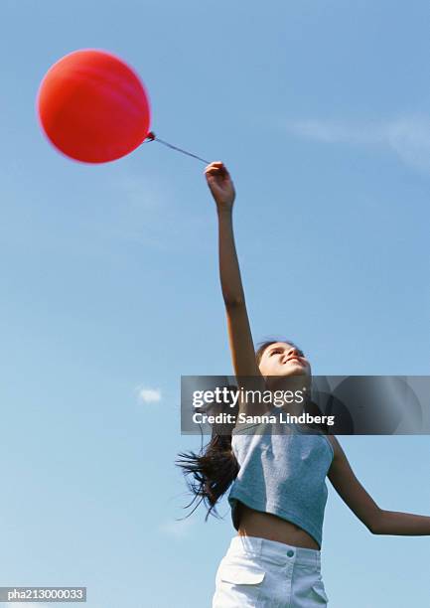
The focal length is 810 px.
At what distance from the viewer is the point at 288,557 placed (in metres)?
3.82

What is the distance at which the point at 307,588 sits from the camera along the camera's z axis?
3822mm

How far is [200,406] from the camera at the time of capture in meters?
5.05

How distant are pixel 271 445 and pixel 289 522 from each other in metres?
0.41

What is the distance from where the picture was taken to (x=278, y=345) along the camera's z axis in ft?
15.4

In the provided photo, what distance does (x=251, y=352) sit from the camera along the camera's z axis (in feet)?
13.2

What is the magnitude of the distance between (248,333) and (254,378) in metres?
0.23

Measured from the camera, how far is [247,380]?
13.3 ft

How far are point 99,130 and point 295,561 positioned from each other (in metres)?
2.43

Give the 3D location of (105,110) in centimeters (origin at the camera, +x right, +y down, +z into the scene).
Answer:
(-59, -104, 437)

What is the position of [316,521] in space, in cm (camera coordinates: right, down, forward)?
(50, 107, 402)

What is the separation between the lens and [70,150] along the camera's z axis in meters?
4.45

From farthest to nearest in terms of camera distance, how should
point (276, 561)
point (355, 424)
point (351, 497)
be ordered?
point (355, 424)
point (351, 497)
point (276, 561)

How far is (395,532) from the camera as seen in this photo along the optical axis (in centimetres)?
441

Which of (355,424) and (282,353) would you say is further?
(355,424)

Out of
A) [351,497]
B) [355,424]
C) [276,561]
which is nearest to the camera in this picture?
[276,561]

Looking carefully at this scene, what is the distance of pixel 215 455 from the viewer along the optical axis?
4.70 m

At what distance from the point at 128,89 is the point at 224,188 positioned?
2.81ft

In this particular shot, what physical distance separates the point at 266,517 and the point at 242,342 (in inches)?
33.7

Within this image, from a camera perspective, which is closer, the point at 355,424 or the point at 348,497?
the point at 348,497

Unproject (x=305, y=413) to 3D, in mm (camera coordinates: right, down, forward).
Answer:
(495, 602, 4465)

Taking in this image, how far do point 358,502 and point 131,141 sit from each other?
7.74ft
